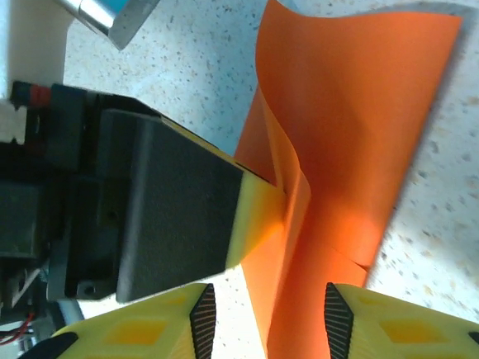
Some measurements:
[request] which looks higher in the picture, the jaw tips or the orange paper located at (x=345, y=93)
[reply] the orange paper located at (x=345, y=93)
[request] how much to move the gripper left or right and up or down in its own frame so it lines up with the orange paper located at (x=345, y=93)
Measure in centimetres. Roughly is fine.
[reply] right by 3 cm, up by 4 cm
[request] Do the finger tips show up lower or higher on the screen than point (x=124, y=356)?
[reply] higher
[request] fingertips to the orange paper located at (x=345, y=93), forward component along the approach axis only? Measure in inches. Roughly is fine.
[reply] 3 in
